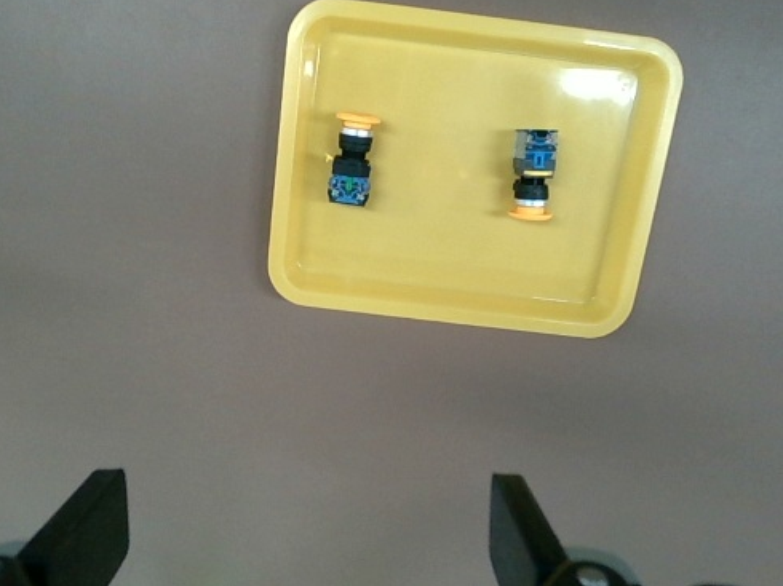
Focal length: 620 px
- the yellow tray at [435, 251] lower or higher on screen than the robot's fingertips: higher
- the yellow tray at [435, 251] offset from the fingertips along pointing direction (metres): 0.42
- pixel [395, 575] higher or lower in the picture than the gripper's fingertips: lower
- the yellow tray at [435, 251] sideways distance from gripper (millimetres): 89 to the right
